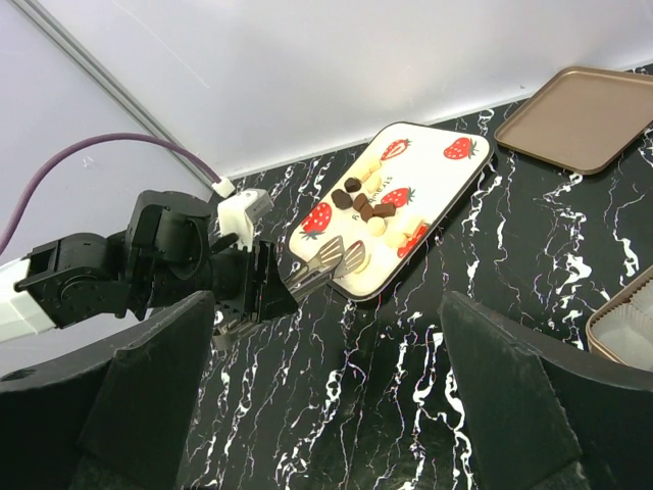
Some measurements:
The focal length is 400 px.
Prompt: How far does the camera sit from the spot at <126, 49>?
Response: 851 millimeters

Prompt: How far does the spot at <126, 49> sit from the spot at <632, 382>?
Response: 1031 millimeters

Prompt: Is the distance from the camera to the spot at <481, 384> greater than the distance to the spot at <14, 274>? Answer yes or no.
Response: no

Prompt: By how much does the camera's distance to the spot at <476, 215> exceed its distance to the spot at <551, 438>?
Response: 526 millimeters

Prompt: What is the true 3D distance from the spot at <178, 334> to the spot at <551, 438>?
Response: 95 millimeters

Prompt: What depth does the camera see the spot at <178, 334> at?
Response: 115 millimeters

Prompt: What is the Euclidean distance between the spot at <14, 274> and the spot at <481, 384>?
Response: 397 millimeters

